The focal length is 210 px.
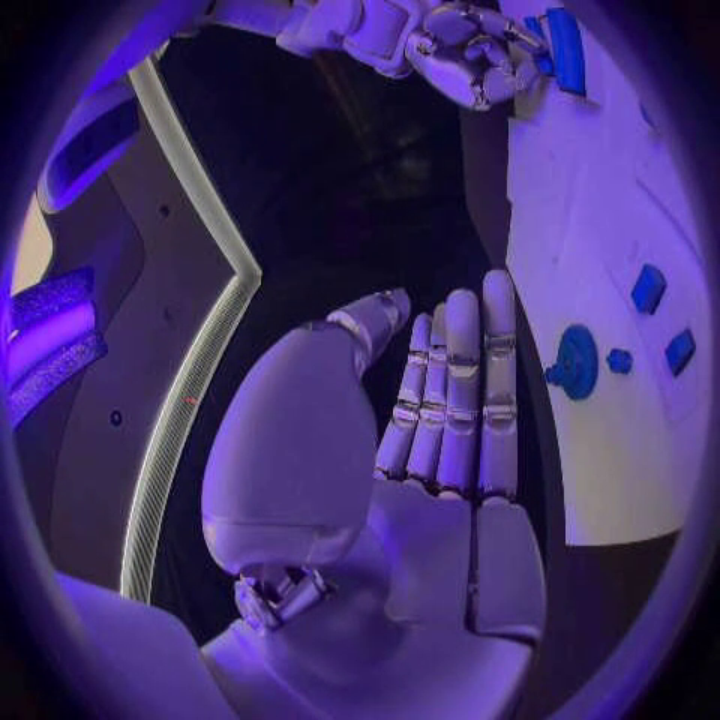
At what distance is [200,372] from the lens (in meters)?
1.221

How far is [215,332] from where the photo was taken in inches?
52.99

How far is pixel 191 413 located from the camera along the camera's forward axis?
1.129m

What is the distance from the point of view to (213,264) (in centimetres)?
139.4

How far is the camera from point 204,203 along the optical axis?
49.86 inches

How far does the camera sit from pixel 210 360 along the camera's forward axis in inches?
50.97

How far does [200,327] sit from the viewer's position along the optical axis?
1285 mm

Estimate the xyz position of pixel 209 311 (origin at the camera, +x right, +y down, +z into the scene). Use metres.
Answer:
(-1.235, -0.316, 1.355)

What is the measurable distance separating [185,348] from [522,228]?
1817mm

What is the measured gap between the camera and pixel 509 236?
27.1 centimetres

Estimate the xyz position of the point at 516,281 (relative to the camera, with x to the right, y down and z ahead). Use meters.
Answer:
(0.264, -0.107, 0.274)

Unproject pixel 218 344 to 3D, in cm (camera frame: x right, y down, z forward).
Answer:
(-112.2, -9.8, 135.6)

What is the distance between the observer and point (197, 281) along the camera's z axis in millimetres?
1265
